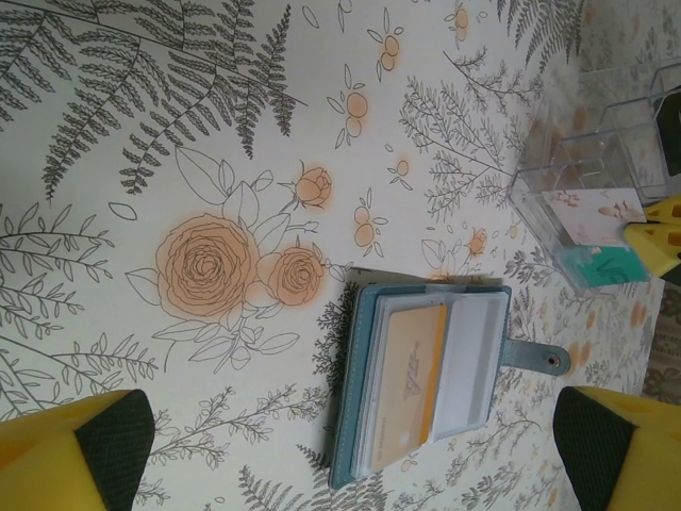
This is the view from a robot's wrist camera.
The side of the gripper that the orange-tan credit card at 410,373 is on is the right.
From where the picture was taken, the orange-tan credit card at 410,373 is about 227 mm away.
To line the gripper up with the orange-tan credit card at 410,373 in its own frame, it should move 34 mm to the right and 85 mm down.
